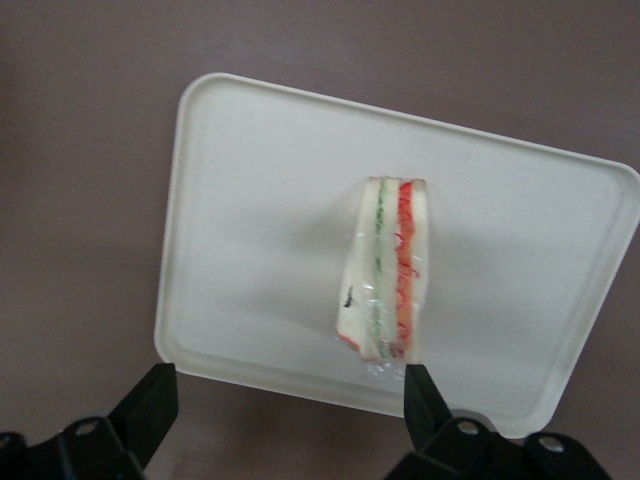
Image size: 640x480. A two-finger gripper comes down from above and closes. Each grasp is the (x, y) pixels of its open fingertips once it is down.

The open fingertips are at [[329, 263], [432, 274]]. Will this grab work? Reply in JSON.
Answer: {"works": true}

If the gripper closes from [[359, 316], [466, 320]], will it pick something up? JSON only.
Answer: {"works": false, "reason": "finger_hits_object"}

